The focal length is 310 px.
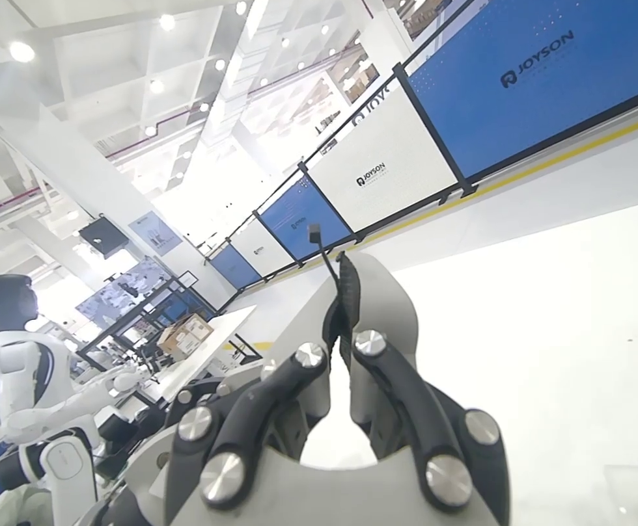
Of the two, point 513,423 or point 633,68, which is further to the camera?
point 633,68

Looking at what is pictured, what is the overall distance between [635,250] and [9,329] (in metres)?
2.038

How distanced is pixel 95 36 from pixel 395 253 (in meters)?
6.035

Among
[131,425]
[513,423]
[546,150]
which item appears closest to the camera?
[513,423]

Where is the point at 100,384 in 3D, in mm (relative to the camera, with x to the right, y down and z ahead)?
(-875, 500, 1248)

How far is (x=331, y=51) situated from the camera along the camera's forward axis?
7005 millimetres

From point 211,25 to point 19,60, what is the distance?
3.145m

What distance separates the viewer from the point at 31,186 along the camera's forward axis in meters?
5.873

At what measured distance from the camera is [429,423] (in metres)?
0.066

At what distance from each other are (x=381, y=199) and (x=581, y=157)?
1503 millimetres

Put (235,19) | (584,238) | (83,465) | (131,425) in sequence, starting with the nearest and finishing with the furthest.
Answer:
(584,238) < (83,465) < (131,425) < (235,19)

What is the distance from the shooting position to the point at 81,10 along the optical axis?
464.0cm

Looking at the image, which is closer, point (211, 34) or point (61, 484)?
point (61, 484)

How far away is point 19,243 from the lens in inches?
228.92

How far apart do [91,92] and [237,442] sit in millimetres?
7387

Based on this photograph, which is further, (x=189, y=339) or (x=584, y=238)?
(x=189, y=339)

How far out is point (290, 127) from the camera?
6636 mm

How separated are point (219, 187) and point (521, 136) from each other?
5751mm

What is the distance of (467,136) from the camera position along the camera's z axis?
2.083m

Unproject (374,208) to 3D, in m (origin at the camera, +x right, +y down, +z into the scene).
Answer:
(0.588, -0.533, 2.892)

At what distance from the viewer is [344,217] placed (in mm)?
3157

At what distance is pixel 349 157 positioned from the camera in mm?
2709

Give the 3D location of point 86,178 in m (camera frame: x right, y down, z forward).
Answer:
(-3.426, -1.254, 4.810)
